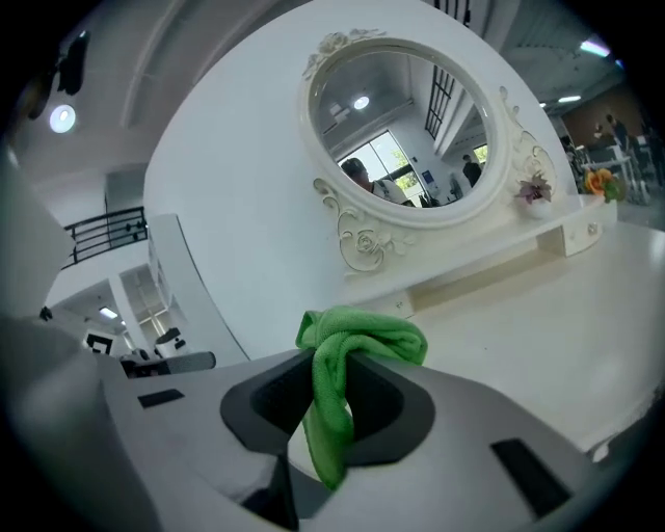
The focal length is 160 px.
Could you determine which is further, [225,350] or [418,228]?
[225,350]

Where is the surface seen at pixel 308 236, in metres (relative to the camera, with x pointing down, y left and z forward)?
(-0.113, 0.089, 0.537)

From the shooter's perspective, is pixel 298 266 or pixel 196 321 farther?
pixel 196 321

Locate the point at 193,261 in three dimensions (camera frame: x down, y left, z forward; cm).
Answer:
(-5.9, 112.3, 101.2)

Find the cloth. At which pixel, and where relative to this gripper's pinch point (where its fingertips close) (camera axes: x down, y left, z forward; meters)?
[343,364], offset (0.011, -0.014, -0.012)

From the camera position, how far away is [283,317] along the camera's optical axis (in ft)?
2.387

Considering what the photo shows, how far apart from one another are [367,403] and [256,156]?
76.0cm

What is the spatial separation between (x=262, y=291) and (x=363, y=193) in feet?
2.075

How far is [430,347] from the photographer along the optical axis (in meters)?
0.221

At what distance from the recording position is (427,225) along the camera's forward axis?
344 millimetres

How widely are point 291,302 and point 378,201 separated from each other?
0.535m

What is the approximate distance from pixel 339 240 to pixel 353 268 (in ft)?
0.349

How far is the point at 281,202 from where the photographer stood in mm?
535

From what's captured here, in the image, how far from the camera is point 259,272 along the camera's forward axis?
694 mm

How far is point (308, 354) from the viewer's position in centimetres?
9.1

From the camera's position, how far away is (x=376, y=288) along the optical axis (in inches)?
13.73

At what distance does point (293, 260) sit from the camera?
0.594 metres

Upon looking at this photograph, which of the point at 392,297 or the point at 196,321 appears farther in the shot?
the point at 196,321
